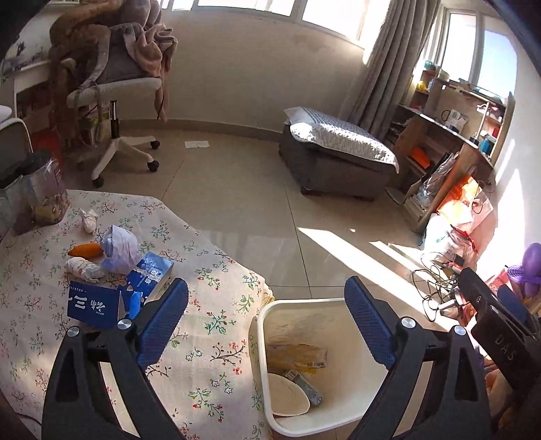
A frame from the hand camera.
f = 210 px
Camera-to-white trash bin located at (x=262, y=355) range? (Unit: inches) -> 9.7 in.
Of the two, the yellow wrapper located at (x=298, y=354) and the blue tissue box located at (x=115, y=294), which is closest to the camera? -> The blue tissue box.
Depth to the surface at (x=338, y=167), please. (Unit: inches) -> 39.5 in.
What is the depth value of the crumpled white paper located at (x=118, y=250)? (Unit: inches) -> 9.8 in.
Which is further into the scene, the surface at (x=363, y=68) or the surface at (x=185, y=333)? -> The surface at (x=363, y=68).
